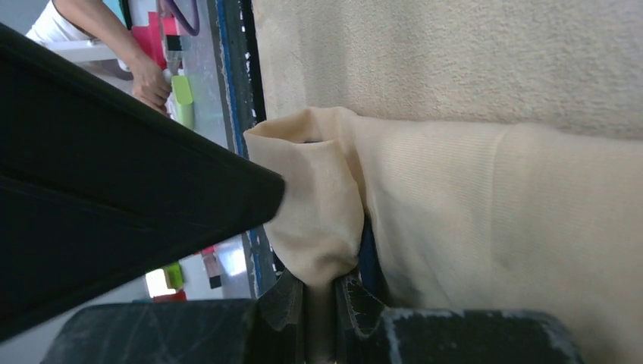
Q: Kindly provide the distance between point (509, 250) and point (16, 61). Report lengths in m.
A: Looks like 0.096m.
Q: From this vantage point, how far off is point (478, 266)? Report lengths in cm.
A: About 7.4cm.
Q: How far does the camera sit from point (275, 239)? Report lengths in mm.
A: It's 120mm away.
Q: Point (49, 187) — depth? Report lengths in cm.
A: It's about 6.3cm away.
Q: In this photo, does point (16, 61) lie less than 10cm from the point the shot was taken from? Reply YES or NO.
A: YES
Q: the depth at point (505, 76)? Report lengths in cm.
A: It's roughly 6.6cm from the lens.
